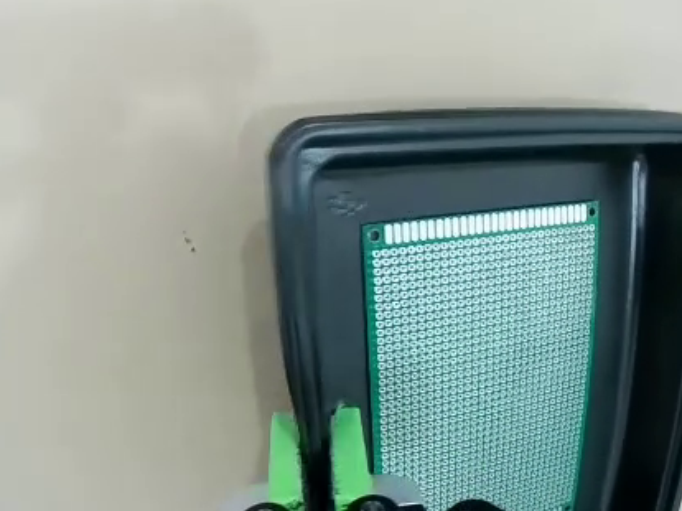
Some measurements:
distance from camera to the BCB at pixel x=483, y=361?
173 mm
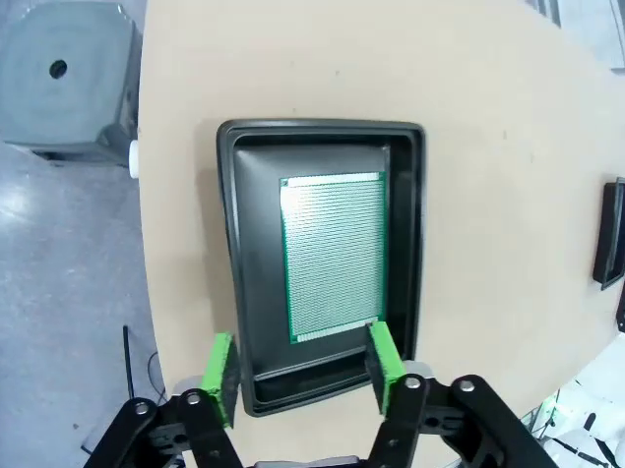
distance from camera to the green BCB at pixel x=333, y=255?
251 mm
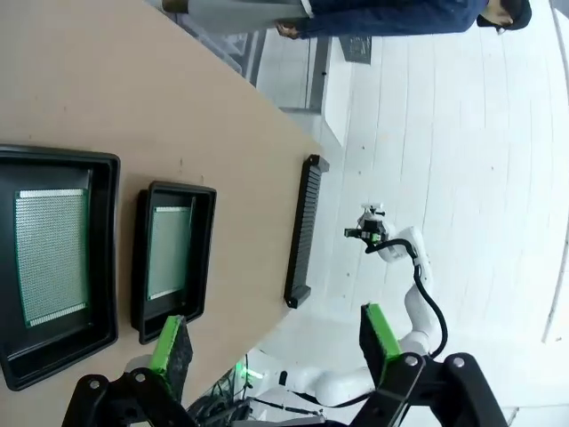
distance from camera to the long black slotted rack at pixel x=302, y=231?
979 mm
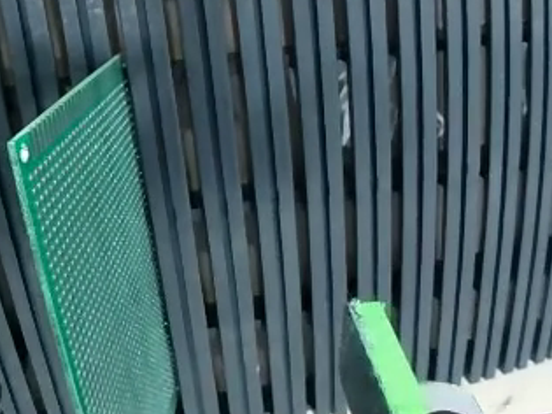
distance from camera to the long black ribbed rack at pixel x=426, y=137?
193 mm
